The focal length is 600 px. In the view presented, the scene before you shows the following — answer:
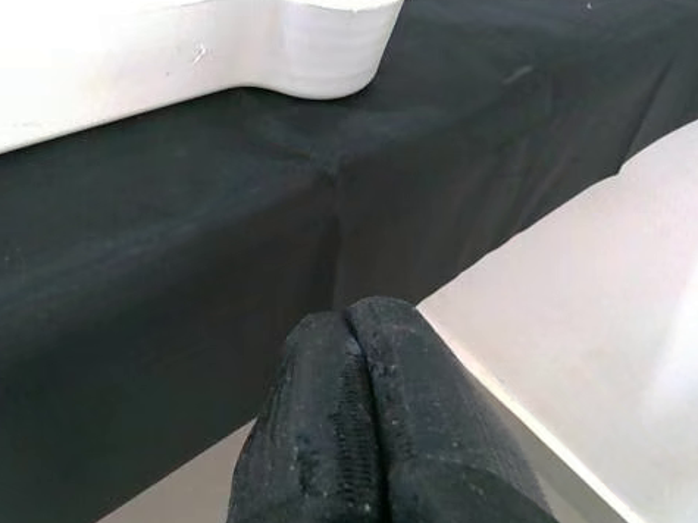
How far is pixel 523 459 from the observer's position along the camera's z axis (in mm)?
65

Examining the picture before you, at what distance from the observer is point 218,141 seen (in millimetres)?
220

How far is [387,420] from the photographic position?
0.067 metres

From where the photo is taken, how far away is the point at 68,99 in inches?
7.72

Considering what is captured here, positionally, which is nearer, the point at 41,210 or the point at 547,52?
the point at 41,210

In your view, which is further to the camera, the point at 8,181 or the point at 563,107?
the point at 563,107

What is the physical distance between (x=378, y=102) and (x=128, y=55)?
10.5 centimetres

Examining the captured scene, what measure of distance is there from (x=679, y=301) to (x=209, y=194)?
683 millimetres

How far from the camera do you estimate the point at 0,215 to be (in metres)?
0.178

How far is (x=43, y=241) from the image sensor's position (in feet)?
0.582

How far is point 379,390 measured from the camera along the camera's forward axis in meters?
0.072

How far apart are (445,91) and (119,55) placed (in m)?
0.144

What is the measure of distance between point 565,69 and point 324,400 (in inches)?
11.97

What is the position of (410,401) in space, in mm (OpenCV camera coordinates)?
(7, 16, 67)

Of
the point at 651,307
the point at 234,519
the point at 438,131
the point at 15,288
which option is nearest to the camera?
the point at 234,519

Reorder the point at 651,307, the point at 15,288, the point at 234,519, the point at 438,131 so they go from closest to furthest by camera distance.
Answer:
the point at 234,519 → the point at 15,288 → the point at 438,131 → the point at 651,307

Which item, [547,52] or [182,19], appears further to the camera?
[547,52]

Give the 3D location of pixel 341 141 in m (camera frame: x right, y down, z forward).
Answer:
(-0.003, -0.047, 0.235)

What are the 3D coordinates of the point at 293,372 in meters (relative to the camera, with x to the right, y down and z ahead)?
(-0.007, 0.014, 0.074)

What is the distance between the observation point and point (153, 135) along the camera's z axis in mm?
213

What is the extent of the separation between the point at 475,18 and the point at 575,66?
0.198ft

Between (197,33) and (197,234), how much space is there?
7.2cm

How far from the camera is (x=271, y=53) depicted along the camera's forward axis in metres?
0.225
